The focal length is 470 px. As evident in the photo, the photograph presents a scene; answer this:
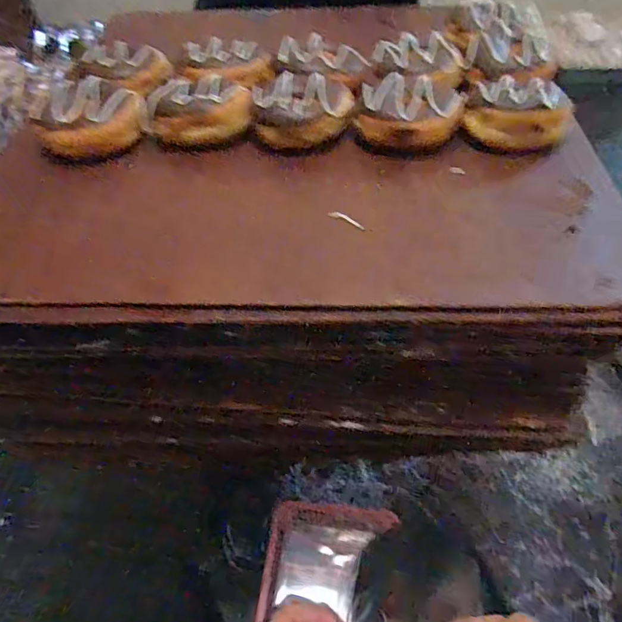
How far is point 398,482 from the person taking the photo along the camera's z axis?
813 mm

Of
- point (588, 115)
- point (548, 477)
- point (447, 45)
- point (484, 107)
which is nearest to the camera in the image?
point (484, 107)

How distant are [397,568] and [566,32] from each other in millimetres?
1948

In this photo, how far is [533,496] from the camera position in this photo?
2.603 feet

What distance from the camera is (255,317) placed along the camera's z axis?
36.6 centimetres

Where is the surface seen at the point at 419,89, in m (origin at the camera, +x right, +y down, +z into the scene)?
(0.107, -0.216, 0.463)

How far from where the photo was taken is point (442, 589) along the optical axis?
28.95 inches

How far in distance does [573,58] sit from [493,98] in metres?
1.769

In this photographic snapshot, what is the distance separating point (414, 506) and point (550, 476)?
247 millimetres

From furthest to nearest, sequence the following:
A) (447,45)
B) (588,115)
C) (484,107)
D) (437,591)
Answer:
(588,115) > (437,591) > (447,45) > (484,107)

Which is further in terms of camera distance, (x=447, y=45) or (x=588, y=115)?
(x=588, y=115)

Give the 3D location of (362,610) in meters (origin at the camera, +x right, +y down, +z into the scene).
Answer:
(0.081, 0.471, 0.736)

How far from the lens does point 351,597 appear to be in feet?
2.429

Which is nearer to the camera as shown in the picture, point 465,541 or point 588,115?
point 465,541

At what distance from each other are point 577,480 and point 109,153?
861 millimetres

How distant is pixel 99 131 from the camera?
1.504 ft

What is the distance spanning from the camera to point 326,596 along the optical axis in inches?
28.34

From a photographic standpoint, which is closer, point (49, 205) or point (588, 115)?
point (49, 205)

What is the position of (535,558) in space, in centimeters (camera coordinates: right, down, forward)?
(35.5, 39.1, 73.4)

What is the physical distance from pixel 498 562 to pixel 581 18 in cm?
192.5

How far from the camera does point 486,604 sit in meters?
0.710

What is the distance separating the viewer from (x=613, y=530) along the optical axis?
73.6 centimetres

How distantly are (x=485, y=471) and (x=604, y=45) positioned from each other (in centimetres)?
180.6
